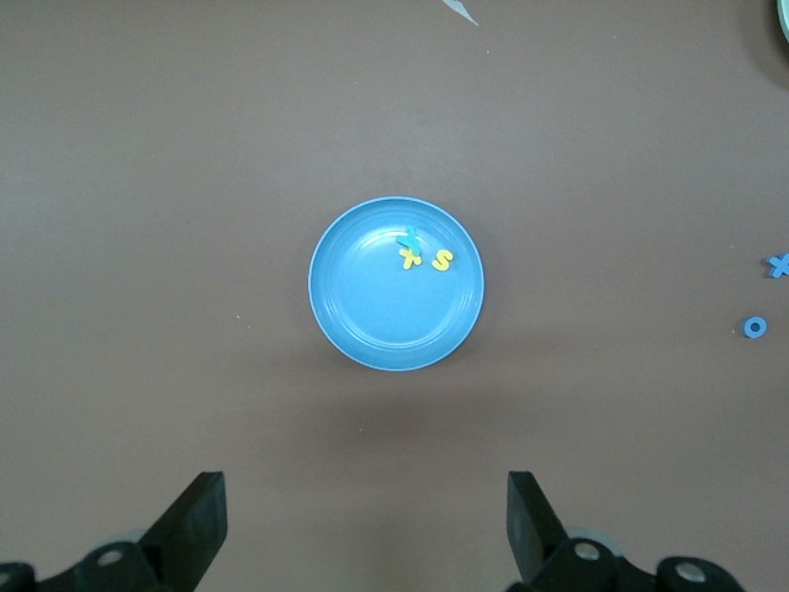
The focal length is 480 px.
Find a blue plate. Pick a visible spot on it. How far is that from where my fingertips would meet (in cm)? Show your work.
Where the fingertips would meet: at (368, 482), depth ≈ 16.4 cm
Blue plate: at (392, 317), depth ≈ 55.9 cm
Ahead = object depth − fingertip depth = 55.9 − 16.4 = 39.5 cm
Right of the fingertips ≈ 0.4 cm
Down from the fingertips ≈ -4.3 cm
Straight-line distance = √(ahead² + right² + down²) = √(39.5² + 0.4² + (-4.3)²) = 39.7 cm
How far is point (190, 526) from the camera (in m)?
0.124
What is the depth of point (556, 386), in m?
0.572
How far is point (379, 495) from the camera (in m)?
0.599
